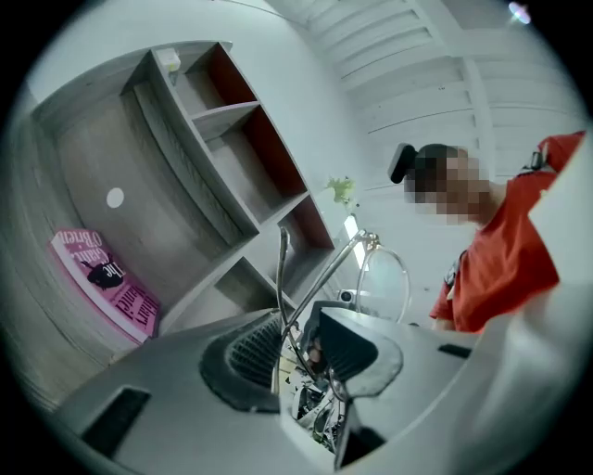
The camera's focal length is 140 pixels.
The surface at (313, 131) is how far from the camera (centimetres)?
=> It's roughly 66.5 cm from the lens.
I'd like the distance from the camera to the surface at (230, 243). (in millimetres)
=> The camera is 387 mm from the surface at (230, 243).
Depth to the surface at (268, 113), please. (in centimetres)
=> Close to 31.7 cm.
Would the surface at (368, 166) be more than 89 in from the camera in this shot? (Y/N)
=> N
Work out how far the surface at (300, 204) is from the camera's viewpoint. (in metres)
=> Roughly 0.492 m.
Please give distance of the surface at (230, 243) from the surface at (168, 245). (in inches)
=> Approximately 6.7 in.
